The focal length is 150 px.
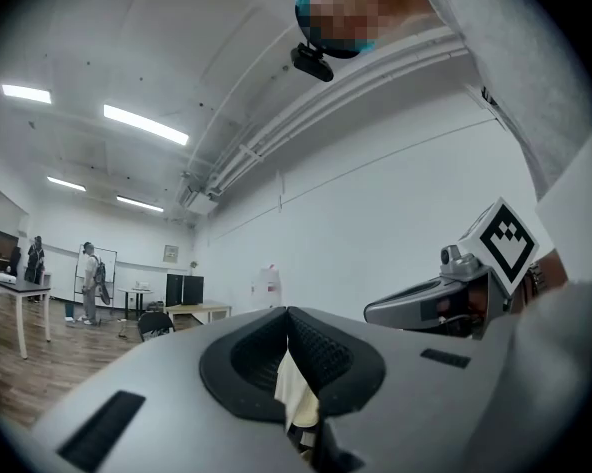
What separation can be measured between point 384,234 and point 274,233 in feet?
4.23

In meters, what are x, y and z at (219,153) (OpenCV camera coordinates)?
(-1.540, -1.703, 2.619)

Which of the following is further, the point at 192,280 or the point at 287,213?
the point at 192,280

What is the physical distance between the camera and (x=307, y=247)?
1.58 metres

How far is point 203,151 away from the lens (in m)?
2.48

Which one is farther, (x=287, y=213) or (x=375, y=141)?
(x=287, y=213)

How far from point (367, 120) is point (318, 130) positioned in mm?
691

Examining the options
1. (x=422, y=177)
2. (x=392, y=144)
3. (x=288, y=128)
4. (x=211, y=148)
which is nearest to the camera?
(x=422, y=177)

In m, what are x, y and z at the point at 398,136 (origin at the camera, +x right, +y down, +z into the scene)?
(0.991, -0.946, 1.140)

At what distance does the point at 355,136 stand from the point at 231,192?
2745 millimetres

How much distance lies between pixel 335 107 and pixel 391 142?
2.166ft

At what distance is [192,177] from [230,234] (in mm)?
1654

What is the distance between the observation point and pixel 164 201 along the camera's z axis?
11.526 feet

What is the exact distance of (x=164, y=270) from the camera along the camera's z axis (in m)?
3.83

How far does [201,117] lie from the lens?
71.72 inches

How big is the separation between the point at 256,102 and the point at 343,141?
1587 millimetres

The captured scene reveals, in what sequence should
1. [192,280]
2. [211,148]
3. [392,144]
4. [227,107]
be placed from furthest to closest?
[211,148], [192,280], [227,107], [392,144]

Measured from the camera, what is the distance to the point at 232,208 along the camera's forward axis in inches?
116.74

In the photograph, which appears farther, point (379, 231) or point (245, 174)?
point (245, 174)

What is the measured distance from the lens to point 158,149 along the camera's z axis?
2010 millimetres

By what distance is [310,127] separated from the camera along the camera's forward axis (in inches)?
76.52

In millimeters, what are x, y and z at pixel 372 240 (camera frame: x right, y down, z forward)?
(633, 34, 1186)

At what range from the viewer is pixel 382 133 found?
125.0 centimetres
